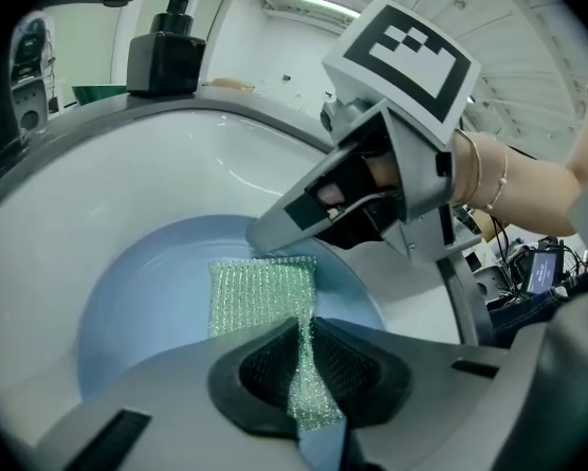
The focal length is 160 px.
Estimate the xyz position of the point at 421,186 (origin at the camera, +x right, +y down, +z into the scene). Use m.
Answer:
(0.063, -0.025, 0.065)

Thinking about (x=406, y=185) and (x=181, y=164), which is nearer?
(x=406, y=185)

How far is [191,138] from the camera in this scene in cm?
14.4

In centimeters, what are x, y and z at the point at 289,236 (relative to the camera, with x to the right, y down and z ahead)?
(-0.3, 0.1, 10.4)

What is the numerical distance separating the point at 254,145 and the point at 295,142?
0.049 m

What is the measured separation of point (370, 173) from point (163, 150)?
185 mm

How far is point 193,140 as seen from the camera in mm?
146

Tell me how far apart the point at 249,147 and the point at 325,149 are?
0.090 metres

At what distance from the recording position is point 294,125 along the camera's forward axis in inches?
6.55

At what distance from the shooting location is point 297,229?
0.099 metres

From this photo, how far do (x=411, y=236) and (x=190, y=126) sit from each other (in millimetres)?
229

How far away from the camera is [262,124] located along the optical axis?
16.8 cm

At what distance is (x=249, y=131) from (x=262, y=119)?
0.072ft

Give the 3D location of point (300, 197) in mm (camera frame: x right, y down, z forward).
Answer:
(4, -22, 90)

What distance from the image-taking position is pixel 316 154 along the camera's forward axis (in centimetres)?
17.9

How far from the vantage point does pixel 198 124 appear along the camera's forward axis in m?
0.144

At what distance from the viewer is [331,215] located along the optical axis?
3.58 inches

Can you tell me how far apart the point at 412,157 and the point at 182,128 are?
204 millimetres

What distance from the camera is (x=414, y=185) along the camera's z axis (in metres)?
0.065
